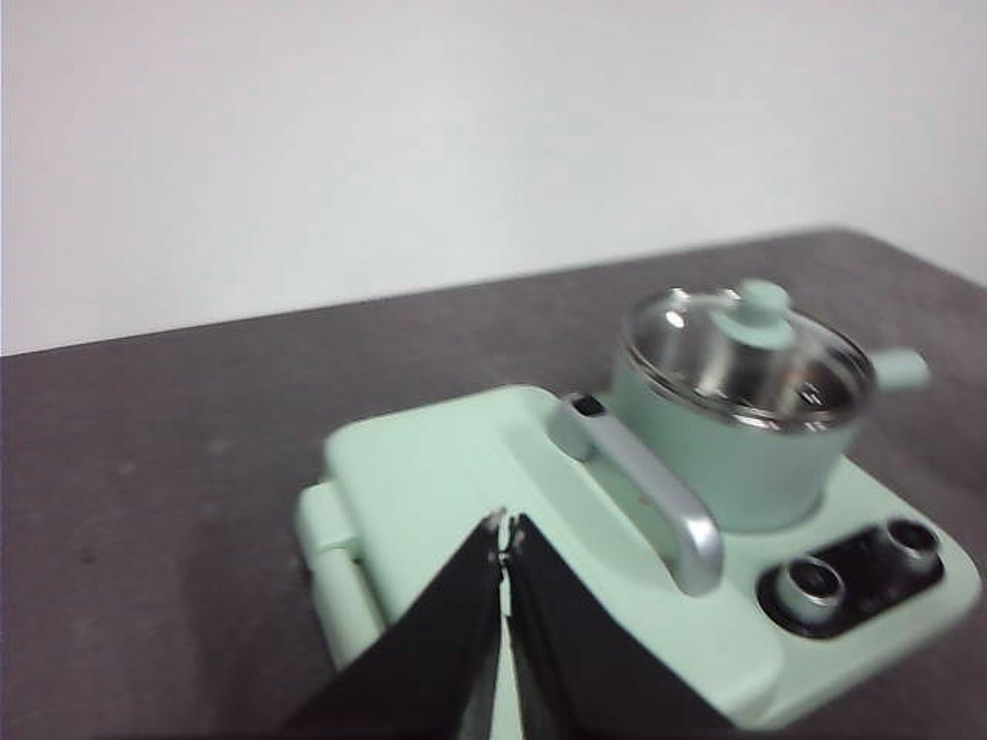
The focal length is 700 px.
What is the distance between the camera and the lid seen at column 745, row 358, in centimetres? 44.8 centimetres.
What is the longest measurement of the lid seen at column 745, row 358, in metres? 0.154 metres.
